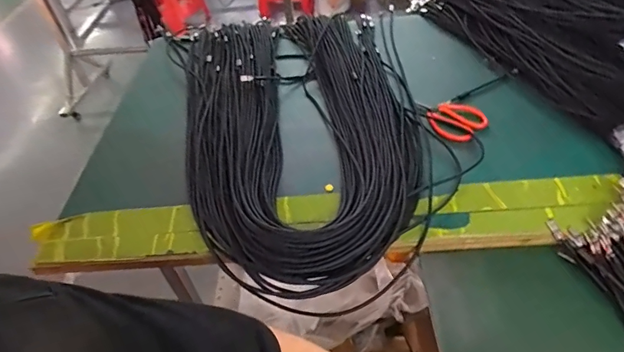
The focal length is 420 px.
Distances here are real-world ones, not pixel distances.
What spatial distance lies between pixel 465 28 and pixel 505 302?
564 mm

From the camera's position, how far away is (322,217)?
0.52 meters

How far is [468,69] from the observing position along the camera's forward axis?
79.5 centimetres

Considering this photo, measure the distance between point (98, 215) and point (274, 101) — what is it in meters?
0.32

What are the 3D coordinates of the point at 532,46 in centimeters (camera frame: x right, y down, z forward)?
(35.3, -20.7, 67.4)

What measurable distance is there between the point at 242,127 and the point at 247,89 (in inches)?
3.80

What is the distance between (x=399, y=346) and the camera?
3.137ft

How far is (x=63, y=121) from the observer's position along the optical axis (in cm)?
231.8

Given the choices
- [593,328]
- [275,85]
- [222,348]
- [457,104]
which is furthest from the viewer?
[275,85]

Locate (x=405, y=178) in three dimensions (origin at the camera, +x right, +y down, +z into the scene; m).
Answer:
(0.115, 0.003, 0.517)

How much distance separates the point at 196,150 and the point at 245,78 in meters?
0.16

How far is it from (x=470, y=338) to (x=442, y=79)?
53.0 cm

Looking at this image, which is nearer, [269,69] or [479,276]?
[479,276]

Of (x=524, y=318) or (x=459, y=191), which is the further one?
(x=459, y=191)

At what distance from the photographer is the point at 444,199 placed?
0.52 meters

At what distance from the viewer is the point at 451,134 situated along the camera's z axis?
1.987 feet

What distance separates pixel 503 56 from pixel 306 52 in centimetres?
35.3

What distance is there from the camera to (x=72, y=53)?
2479mm

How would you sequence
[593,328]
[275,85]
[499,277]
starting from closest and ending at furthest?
1. [593,328]
2. [499,277]
3. [275,85]

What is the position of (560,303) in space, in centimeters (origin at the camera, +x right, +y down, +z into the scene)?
(25.0, 12.9, 42.4)

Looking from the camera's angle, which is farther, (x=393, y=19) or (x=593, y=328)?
(x=393, y=19)

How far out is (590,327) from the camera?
1.327 feet

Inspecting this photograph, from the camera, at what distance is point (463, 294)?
450 mm
